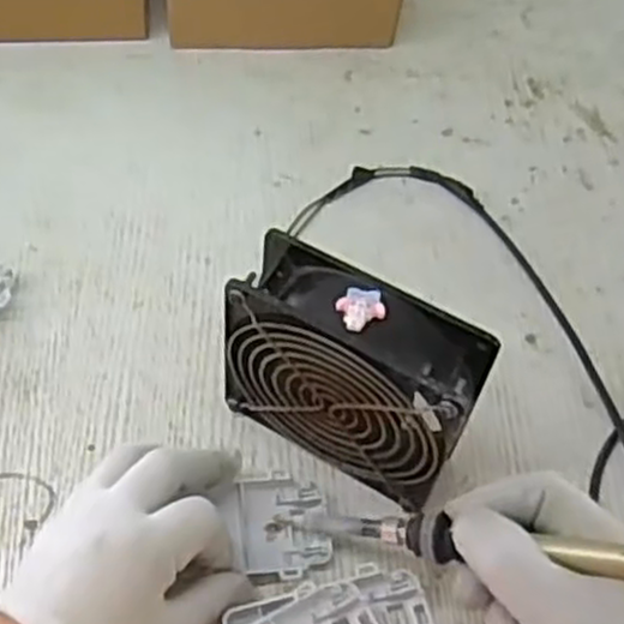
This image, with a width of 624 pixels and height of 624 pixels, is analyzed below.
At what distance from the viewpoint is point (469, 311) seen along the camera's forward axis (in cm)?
55.2

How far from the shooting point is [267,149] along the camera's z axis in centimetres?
61.3

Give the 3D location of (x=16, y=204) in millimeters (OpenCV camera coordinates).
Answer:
(-192, -70, 570)

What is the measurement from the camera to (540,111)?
64.6 centimetres

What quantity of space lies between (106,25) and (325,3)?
0.166 meters

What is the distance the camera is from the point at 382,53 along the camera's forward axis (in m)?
0.673

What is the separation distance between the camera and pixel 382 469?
460 millimetres

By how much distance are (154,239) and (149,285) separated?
3.4 cm

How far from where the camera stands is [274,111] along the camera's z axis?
0.634 metres

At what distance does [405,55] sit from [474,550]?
401 mm

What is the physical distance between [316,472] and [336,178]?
8.15 inches

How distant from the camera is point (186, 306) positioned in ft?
1.770

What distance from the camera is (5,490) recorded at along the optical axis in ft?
1.544

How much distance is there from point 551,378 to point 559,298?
0.058 metres

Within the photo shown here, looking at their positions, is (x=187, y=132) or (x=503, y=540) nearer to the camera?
(x=503, y=540)

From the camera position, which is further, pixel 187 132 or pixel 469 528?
pixel 187 132

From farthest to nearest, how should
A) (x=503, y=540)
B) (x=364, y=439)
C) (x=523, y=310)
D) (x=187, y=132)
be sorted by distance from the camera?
(x=187, y=132) → (x=523, y=310) → (x=364, y=439) → (x=503, y=540)

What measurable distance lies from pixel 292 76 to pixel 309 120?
0.047 metres

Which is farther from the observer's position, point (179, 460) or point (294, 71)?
point (294, 71)

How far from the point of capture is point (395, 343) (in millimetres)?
398

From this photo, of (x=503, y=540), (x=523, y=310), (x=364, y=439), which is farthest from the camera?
(x=523, y=310)

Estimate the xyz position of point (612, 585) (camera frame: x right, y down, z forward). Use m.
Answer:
(0.125, 0.113, 0.397)

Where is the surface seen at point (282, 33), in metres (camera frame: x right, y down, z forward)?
(-0.022, -0.210, 0.663)
